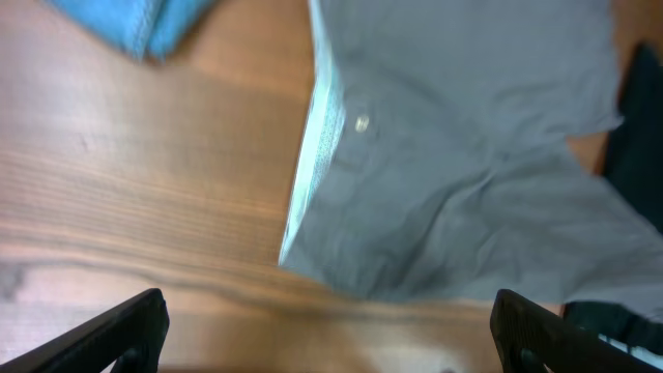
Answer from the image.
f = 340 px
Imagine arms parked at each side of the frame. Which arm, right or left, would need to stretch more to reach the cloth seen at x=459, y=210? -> left
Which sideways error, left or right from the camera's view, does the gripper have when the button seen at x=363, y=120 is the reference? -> left
